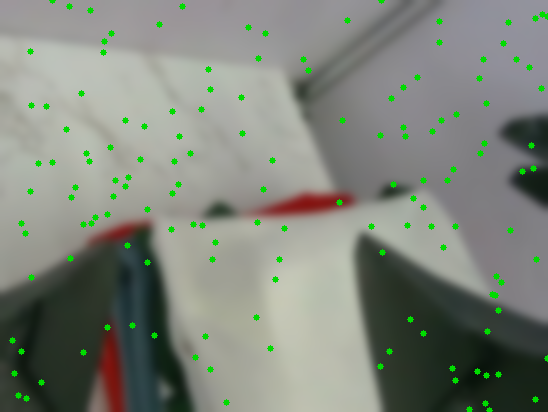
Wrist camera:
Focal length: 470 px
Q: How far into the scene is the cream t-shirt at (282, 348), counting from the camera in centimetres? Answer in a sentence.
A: The photo places the cream t-shirt at (282, 348) at a depth of 22.3 cm.
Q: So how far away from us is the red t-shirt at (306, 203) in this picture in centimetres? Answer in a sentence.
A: Along the camera's viewing axis, the red t-shirt at (306, 203) is 37.7 cm out.
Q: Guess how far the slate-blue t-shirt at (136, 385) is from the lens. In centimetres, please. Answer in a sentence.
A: In camera coordinates, the slate-blue t-shirt at (136, 385) has a depth of 21.6 cm.
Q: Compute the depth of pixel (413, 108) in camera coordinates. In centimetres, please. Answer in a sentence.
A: The distance between the camera and pixel (413, 108) comes out to 56.3 cm.
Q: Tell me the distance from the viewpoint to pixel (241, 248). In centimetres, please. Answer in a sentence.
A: Seen from the camera, pixel (241, 248) lies at a depth of 23.4 cm.
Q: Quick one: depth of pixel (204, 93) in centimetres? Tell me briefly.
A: Pixel (204, 93) is at a depth of 47.8 cm.
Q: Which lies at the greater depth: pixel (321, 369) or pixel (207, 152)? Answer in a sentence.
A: Between pixel (321, 369) and pixel (207, 152), the object deeper in the scene is pixel (207, 152).
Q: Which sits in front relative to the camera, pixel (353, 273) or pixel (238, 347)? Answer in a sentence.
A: Between pixel (353, 273) and pixel (238, 347), the one that comes first in depth is pixel (238, 347).
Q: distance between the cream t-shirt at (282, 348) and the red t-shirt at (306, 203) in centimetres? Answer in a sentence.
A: distance from the cream t-shirt at (282, 348) to the red t-shirt at (306, 203) is roughly 17.0 cm
